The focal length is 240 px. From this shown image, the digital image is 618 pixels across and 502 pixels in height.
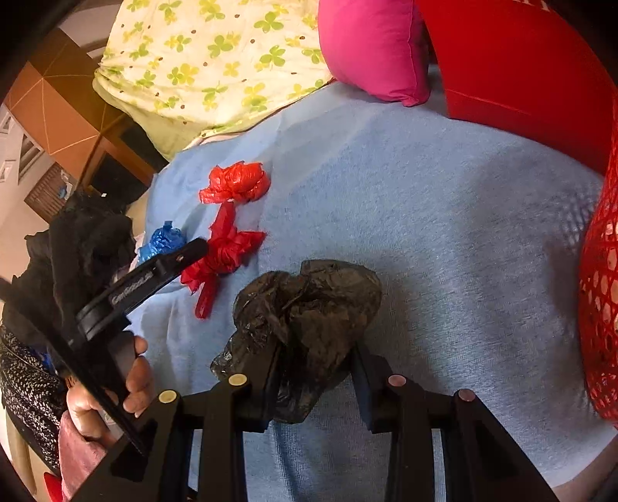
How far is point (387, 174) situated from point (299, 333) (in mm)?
176

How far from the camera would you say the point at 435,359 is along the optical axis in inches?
4.68

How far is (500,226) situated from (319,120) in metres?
0.332

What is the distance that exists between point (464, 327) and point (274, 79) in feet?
2.707

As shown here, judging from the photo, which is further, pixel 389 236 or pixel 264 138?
pixel 264 138

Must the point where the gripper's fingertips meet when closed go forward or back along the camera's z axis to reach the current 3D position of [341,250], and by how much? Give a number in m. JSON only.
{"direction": "forward", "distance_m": 0.060}

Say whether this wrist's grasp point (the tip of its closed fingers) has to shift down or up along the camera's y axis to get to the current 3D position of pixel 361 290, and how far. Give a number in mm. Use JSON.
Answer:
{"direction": "up", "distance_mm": 28}

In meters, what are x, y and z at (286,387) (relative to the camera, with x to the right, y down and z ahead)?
(-0.013, 0.055, 0.103)

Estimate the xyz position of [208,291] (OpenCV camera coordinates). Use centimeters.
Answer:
(-11.6, 2.1, 24.4)

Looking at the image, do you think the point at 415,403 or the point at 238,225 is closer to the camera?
the point at 415,403

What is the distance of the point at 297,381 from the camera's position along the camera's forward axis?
0.103m

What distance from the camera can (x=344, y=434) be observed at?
0.404 feet

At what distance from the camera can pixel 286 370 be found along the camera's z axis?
10.3 centimetres

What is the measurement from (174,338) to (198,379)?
0.090 m

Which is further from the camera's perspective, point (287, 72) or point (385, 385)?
point (287, 72)

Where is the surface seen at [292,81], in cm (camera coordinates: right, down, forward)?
(-6.6, -60.0, 56.5)

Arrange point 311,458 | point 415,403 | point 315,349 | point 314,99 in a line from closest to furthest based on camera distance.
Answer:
point 415,403
point 315,349
point 311,458
point 314,99

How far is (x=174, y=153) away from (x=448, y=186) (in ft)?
3.779

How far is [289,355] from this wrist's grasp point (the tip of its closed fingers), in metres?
0.029

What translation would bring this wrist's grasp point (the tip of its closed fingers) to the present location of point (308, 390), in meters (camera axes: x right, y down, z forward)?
(-0.004, 0.019, -0.027)

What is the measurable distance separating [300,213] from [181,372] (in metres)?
0.224

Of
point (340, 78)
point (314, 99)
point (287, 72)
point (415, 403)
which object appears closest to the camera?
point (415, 403)

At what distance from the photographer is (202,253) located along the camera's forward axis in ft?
0.658

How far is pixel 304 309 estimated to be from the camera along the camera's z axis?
4.40 inches

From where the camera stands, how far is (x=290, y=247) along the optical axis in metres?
0.218

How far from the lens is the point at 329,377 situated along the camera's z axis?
103mm

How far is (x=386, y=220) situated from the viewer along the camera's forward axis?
183mm
